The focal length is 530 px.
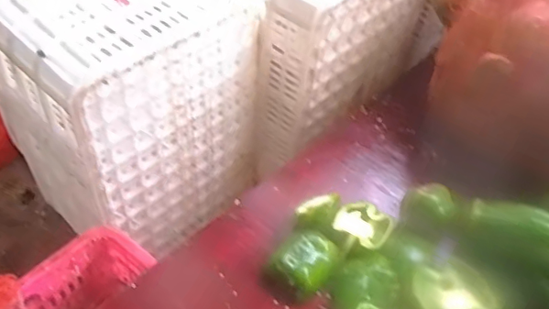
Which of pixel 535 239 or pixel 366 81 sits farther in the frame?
pixel 366 81

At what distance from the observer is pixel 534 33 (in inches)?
29.04

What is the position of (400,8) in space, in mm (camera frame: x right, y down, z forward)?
(225, -264, 967)

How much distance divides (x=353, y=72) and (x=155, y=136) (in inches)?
15.47

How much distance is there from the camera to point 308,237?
0.718 m

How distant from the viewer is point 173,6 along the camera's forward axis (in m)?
0.759

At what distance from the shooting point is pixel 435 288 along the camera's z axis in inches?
26.45

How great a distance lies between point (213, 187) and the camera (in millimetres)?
981

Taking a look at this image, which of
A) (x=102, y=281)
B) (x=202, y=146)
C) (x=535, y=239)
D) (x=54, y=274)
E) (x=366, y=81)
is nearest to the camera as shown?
(x=535, y=239)

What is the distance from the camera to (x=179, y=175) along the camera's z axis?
2.888 ft

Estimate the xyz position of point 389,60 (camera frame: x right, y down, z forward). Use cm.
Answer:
(22.4, -18.7, 105.9)

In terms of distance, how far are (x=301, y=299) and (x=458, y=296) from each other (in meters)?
0.188

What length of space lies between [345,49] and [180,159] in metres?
0.338

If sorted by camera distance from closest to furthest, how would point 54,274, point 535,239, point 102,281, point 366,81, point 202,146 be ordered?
point 535,239, point 54,274, point 102,281, point 202,146, point 366,81

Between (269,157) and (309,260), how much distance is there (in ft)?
1.409

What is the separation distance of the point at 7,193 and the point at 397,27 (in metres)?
0.878

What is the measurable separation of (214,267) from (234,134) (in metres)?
0.300

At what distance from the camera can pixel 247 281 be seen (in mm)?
705

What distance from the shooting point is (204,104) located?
0.841 m

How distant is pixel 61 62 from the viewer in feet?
2.254

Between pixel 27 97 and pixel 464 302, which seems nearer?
pixel 464 302

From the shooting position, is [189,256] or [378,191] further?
[378,191]

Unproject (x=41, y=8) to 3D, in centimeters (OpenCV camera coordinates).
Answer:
(-34.1, -21.3, 73.7)
